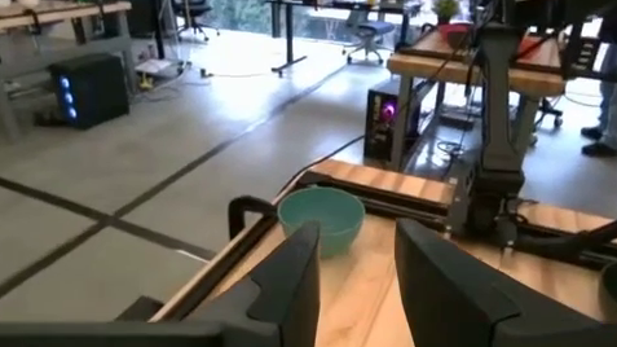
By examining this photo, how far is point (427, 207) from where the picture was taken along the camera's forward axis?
0.848m

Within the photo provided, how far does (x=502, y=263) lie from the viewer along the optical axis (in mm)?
714

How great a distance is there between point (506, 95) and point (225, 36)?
5.634 metres

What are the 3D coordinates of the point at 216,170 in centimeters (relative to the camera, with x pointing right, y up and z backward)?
(-61.0, 2.2, -281.1)

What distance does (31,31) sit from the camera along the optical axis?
3.377 metres

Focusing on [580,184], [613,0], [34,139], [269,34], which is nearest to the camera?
[613,0]

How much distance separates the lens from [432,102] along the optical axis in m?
3.249

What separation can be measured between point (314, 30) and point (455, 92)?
102.84 inches

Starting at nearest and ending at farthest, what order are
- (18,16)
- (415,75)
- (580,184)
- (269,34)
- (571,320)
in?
(571,320)
(415,75)
(580,184)
(18,16)
(269,34)

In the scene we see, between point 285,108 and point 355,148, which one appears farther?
point 285,108

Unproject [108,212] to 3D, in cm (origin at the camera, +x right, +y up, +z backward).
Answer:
(-111.0, -21.8, -234.2)

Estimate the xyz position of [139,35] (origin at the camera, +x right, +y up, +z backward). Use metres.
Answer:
(-1.913, 1.559, -4.729)

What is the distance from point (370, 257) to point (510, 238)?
0.832 feet

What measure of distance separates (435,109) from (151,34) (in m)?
3.509

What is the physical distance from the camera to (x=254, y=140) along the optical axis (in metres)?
3.228

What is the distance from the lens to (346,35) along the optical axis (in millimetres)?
5430

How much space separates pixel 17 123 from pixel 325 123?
2.549 m

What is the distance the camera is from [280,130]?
3422 millimetres

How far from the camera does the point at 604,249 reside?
722mm

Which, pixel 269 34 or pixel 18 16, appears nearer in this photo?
pixel 18 16

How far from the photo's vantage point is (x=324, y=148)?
3109 millimetres

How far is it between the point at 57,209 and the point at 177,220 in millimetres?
709

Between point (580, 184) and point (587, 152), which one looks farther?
point (587, 152)
